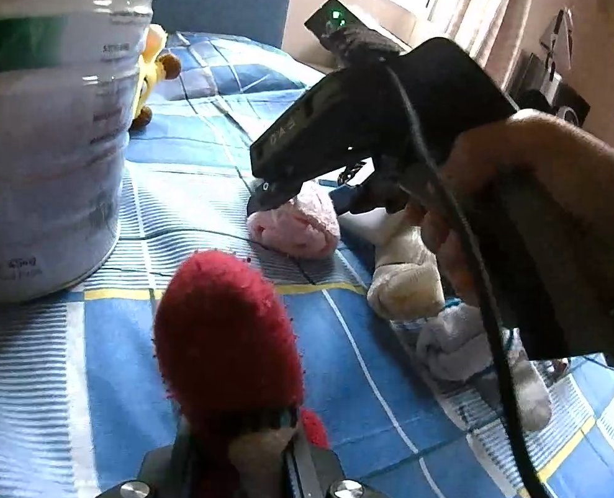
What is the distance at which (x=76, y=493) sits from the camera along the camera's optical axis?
0.272 ft

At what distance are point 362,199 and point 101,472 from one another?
0.668ft

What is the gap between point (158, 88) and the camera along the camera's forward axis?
0.486 meters

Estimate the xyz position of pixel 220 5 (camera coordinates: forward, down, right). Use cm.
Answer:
(78.6, -60.9, -17.4)

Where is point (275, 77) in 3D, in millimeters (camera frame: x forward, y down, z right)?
(544, -265, -38)

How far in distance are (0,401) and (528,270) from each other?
196mm

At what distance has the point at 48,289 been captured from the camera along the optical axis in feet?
0.467

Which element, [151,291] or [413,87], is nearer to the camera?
[413,87]

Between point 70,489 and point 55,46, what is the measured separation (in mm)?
144

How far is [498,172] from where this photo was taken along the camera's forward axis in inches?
5.24

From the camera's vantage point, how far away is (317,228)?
0.230 meters

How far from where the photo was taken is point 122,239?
19.7cm

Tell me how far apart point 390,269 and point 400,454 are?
120 millimetres

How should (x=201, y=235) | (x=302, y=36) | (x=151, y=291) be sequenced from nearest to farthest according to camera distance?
(x=151, y=291) < (x=201, y=235) < (x=302, y=36)

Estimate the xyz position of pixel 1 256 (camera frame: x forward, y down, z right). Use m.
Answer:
(0.118, -0.003, -0.121)

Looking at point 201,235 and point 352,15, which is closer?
point 352,15

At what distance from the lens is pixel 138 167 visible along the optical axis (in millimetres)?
264

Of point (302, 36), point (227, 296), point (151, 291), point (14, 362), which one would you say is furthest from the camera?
point (302, 36)

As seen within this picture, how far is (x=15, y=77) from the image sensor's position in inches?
3.44

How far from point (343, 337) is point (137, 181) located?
0.563 feet

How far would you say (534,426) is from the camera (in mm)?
184

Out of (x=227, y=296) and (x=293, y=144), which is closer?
(x=227, y=296)

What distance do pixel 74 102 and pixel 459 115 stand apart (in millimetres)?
140
